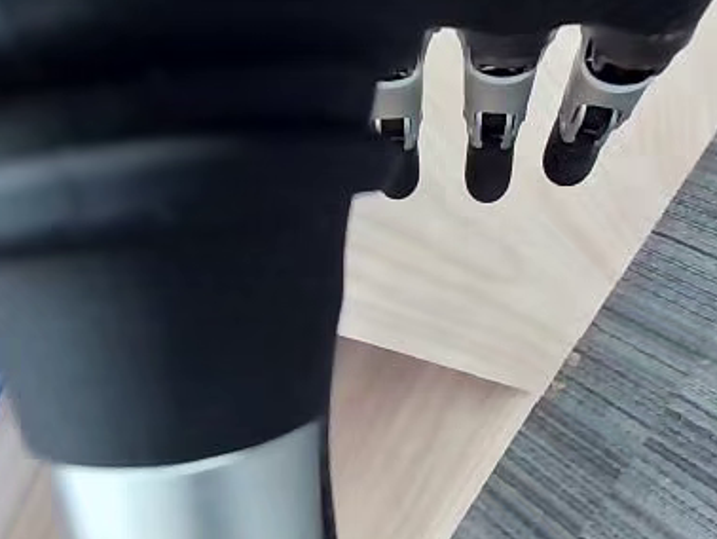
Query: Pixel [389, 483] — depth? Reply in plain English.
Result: It's roughly 0.622 m from the lens.
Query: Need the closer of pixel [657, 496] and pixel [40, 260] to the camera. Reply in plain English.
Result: Pixel [40, 260] sits closer.
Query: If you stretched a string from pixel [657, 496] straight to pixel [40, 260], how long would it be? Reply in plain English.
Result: About 0.597 m, straight-line.
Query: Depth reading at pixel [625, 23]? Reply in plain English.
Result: Depth: 0.077 m.
